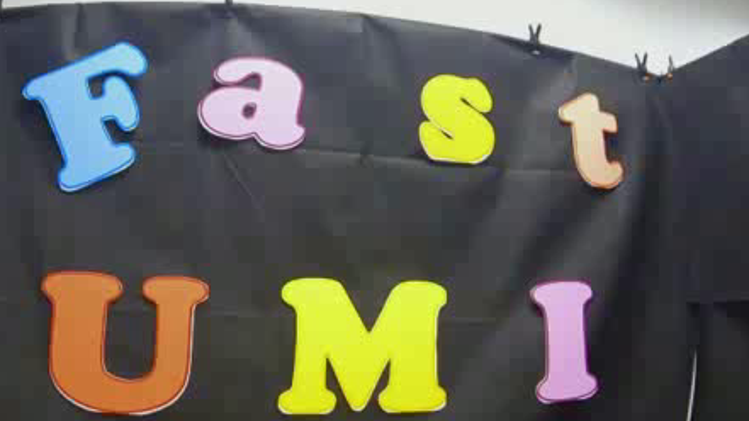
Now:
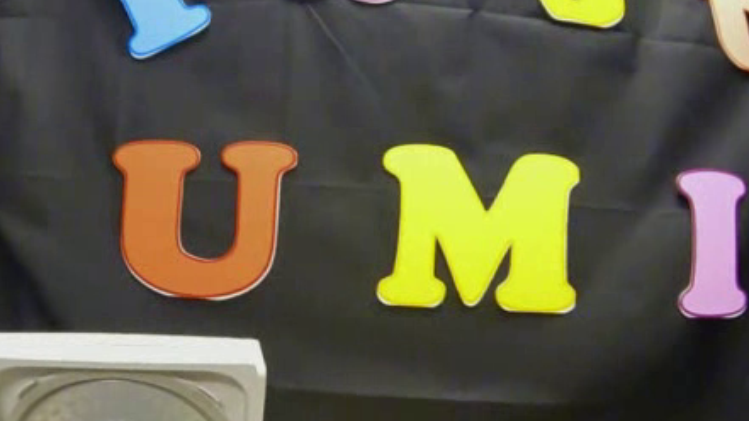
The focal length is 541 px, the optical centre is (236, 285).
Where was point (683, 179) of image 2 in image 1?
[537, 291]
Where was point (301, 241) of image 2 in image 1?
[211, 364]
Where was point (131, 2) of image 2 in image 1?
[62, 134]
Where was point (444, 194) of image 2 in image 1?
[333, 320]
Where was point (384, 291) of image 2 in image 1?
[284, 402]
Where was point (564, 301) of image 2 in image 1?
[437, 400]
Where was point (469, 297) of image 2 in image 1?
[356, 404]
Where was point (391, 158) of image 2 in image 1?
[288, 291]
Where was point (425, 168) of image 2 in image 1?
[317, 299]
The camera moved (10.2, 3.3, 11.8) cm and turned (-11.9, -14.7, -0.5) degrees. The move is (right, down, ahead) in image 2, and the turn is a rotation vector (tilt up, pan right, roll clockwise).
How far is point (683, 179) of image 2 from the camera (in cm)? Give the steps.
In image 1: (537, 291)
Lens distortion: too large to triangulate
Estimated depth ≈ 65.2 cm
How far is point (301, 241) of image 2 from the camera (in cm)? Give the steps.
In image 1: (211, 364)
Lens distortion: too large to triangulate
Estimated depth ≈ 85.4 cm
